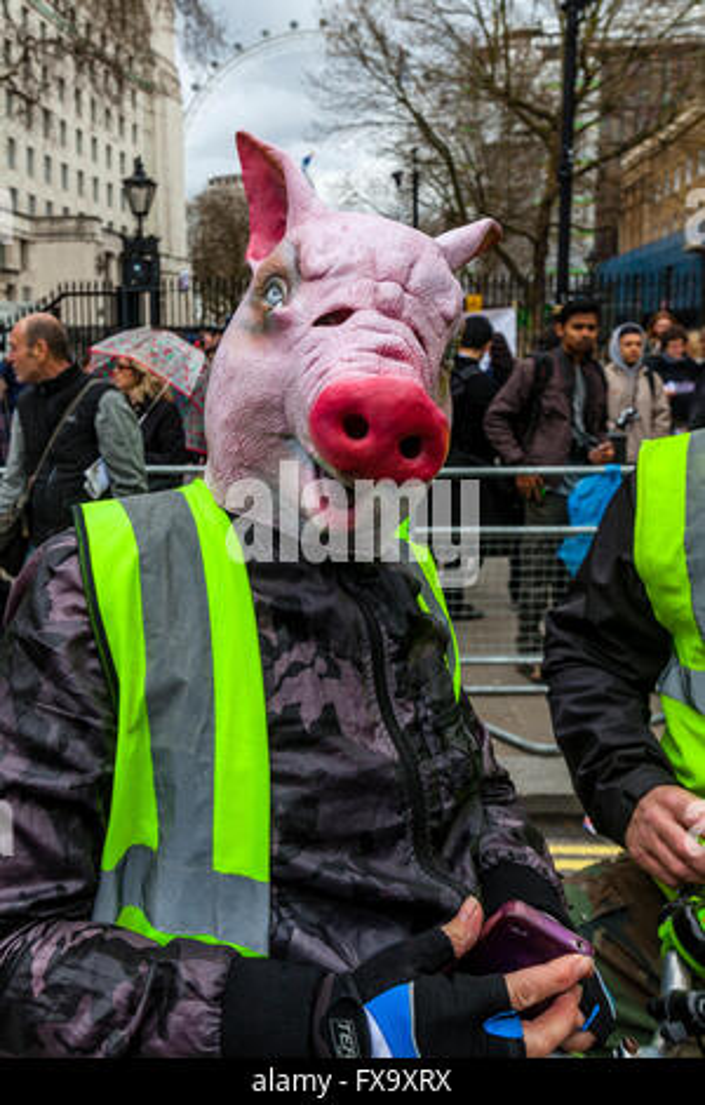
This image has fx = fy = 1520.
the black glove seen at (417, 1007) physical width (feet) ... 0.3
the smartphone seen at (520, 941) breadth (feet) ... 0.2
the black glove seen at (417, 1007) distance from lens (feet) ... 4.1
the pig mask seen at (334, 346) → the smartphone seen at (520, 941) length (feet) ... 1.9
